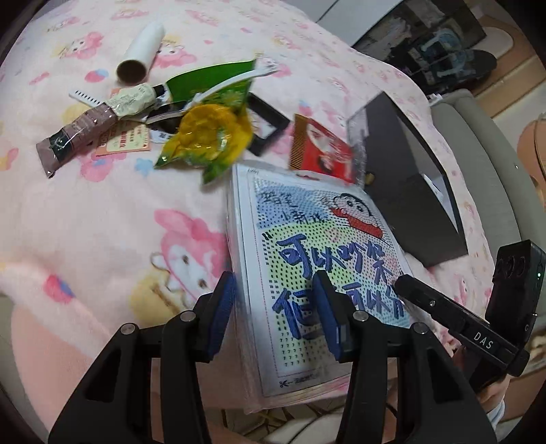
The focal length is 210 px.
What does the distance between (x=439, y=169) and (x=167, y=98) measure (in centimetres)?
59.0

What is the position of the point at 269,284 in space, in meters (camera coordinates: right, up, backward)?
(-0.001, -0.035, -0.114)

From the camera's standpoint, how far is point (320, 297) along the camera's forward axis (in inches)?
3.84

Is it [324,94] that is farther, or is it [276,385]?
[324,94]

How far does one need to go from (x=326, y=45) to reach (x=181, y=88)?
2.577 ft

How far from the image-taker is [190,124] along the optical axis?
15.6 centimetres

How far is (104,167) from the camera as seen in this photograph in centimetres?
12.6

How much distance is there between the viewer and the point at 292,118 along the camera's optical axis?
268mm

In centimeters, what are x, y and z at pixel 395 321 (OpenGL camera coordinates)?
(9.7, -7.8, -13.1)

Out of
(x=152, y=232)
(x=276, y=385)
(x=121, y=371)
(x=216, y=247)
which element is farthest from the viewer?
(x=216, y=247)

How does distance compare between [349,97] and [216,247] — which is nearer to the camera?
[216,247]

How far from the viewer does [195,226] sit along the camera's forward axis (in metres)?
0.155

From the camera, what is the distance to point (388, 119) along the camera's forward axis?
0.265 metres

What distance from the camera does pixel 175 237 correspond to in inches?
5.56

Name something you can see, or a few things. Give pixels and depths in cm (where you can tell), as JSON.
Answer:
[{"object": "plastic-wrapped cartoon bead kit", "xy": [307, 274], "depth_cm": 12.7}, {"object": "brown tube", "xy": [78, 137]}, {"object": "yellow-green snack bag", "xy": [204, 139], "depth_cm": 16.2}, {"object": "white roll", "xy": [143, 51]}, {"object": "red comb card", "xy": [325, 150], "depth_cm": 27.4}, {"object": "white toothbrush", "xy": [235, 81], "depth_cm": 15.0}]

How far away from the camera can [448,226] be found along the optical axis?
0.239 m
